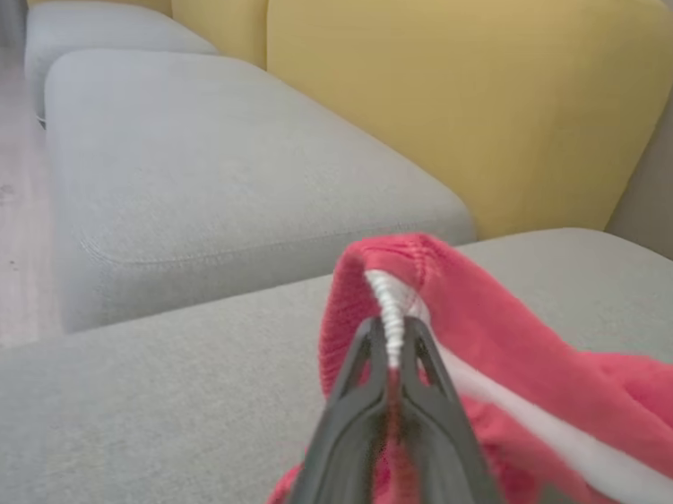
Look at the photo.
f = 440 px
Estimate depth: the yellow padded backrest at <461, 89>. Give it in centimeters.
Around 75.1 cm.
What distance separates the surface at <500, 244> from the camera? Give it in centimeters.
Somewhere near 52.7 cm.
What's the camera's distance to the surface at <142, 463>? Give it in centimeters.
22.8 cm.
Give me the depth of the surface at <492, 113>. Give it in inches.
The surface at <492, 113> sits about 27.5 in away.
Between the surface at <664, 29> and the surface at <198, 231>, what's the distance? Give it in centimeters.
Estimated: 74.0 cm.
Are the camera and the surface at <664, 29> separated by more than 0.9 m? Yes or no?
no
